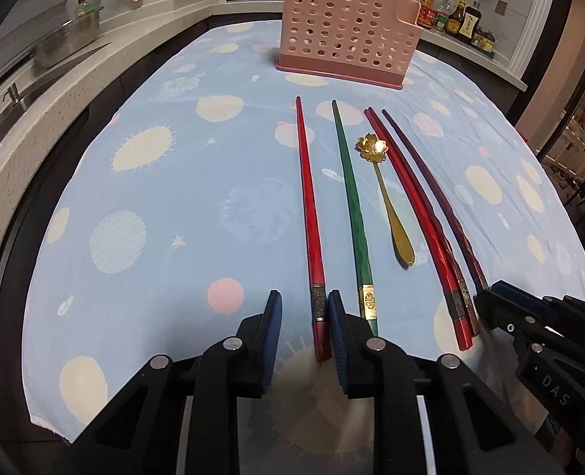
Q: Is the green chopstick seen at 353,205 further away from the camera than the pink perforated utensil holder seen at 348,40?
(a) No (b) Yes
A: a
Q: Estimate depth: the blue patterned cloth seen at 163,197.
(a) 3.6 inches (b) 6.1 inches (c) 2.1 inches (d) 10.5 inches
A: b
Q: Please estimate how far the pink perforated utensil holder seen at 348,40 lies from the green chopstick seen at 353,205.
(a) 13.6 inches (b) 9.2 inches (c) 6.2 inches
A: b
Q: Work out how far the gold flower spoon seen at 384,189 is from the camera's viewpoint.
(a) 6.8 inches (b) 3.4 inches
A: a
